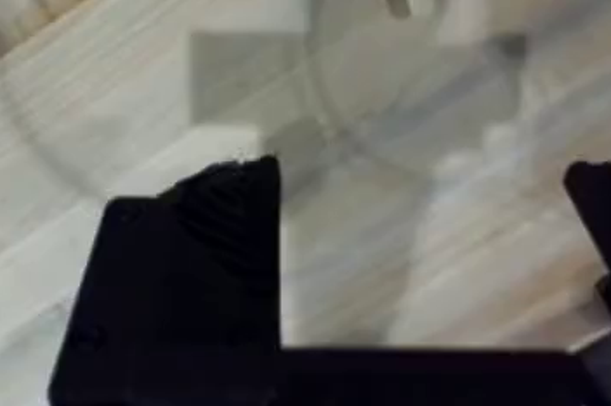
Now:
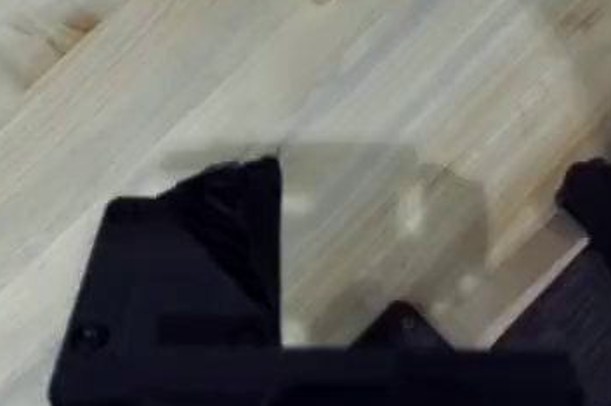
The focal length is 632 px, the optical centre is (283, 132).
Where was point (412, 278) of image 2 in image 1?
[423, 333]
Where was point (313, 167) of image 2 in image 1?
[342, 206]
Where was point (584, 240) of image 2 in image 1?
[610, 326]
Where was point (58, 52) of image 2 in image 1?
[48, 14]
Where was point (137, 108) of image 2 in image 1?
[144, 104]
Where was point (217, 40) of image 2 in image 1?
[259, 38]
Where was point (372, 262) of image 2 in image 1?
[379, 314]
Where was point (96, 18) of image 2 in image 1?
out of view
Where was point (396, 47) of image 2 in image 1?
[479, 88]
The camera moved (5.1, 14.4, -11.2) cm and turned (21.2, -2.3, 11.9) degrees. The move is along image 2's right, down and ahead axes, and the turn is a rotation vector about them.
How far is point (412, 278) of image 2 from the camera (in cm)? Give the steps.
Same point in image 1: (423, 333)
Lens distortion: small
Corrected for the turn = (423, 333) rotated by (-21.2, 2.3, -11.9) degrees = (558, 595)
Shift in y = 595 - 278 = 317 px
Pixels from centre = 595 - 132 = 463 px
Depth = (focal length * move down - pixels from centre * move ahead) / shift = (632 * 14.4 - 463 * (-11.2)) / 317 = (9100.8 - (-5185.6)) / 317 = 14286.4 / 317 = 45.1 cm
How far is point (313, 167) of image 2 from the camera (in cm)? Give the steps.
Same point in image 1: (342, 206)
Lens distortion: small
Corrected for the turn = (342, 206) rotated by (-21.2, 2.3, -11.9) degrees = (419, 446)
Shift in y = 446 - 167 = 279 px
Pixels from centre = 446 - 132 = 314 px
Depth = (focal length * move down - pixels from centre * move ahead) / shift = (632 * 14.4 - 314 * (-11.2)) / 279 = (9100.8 - (-3516.8)) / 279 = 12617.6 / 279 = 45.2 cm
